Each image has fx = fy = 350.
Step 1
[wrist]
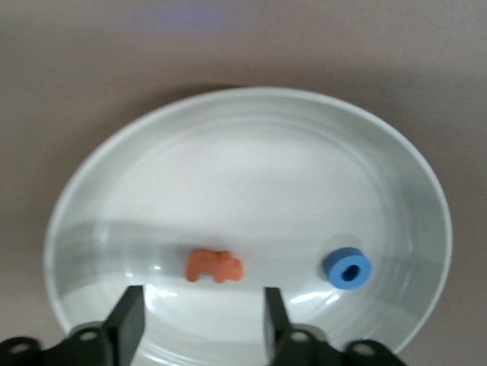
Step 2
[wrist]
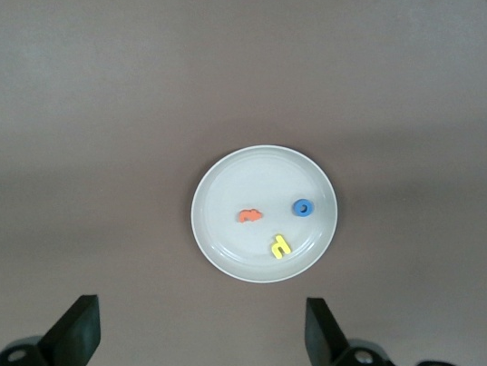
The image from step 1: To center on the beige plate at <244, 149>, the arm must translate right.
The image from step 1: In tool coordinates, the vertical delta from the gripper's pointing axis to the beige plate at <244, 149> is 7.2 cm up.
